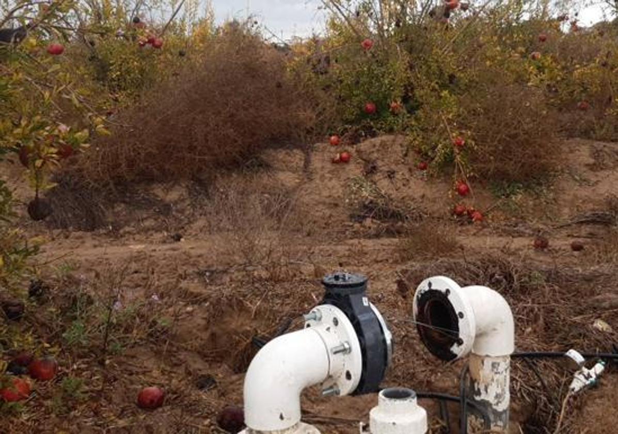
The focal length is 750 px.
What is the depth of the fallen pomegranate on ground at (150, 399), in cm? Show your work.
Opposite edges: (136, 397), (165, 397)
Real span ~ 12.1 cm
Span in the image = 165 - 136 = 29 px
Distance = focal length * real span / span in the image = 750 * 12.1 / 29 = 312.9 cm
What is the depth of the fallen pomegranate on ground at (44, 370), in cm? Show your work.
Opposite edges: (28, 369), (57, 369)
Real span ~ 11.8 cm
Span in the image = 57 - 28 = 29 px
Distance = focal length * real span / span in the image = 750 * 11.8 / 29 = 305.2 cm
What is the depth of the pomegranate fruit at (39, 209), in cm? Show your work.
Opposite edges: (27, 209), (52, 209)
Real span ~ 11.0 cm
Span in the image = 52 - 27 = 25 px
Distance = focal length * real span / span in the image = 750 * 11.0 / 25 = 330.0 cm
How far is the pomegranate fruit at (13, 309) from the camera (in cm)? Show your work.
Opposite edges: (0, 306), (24, 306)
Real span ~ 11.8 cm
Span in the image = 24 - 0 = 24 px
Distance = focal length * real span / span in the image = 750 * 11.8 / 24 = 368.8 cm
